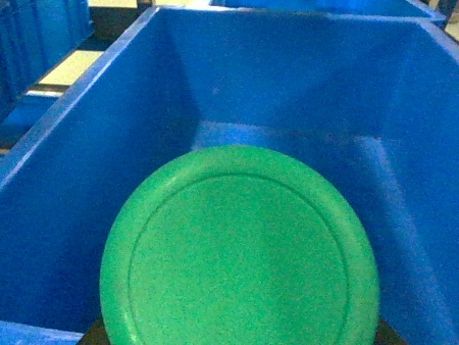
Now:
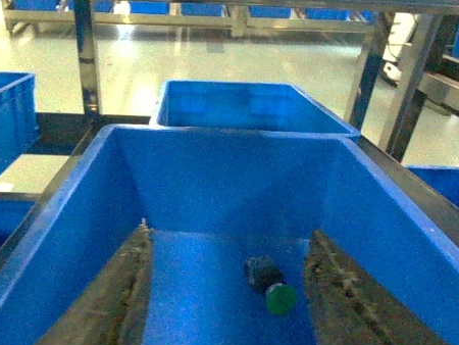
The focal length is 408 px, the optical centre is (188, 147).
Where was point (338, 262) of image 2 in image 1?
on the gripper
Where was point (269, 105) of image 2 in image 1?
out of view
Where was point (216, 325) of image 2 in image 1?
hidden
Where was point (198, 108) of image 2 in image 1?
[258, 0]
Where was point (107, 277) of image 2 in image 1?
on the gripper
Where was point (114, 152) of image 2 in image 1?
[160, 32]
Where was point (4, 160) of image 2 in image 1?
[58, 52]
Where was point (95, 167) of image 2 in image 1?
[137, 45]
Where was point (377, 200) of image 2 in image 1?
[456, 85]
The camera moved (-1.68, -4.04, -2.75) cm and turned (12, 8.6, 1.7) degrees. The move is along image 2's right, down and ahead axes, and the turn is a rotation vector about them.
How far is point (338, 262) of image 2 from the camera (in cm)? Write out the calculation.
Same point in image 1: it moves with the camera, so can't triangulate
Depth by eye ≈ 8.2 cm
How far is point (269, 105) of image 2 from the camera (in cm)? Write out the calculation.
Same point in image 1: out of view, so can't triangulate
Depth by eye ≈ 103.3 cm
